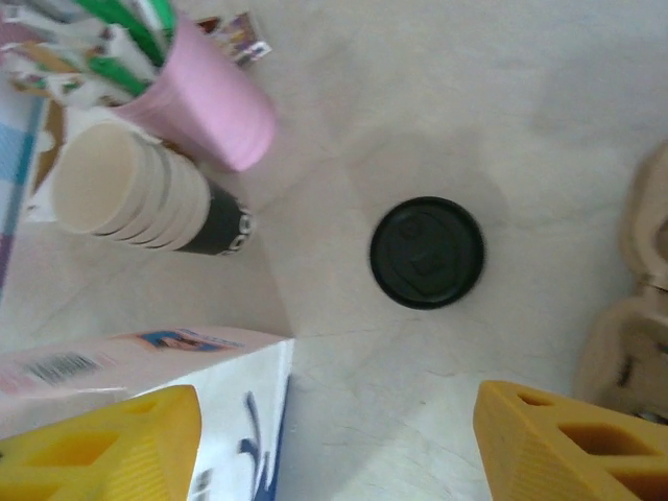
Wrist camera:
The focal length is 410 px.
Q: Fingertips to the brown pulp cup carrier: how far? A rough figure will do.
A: approx 26 cm
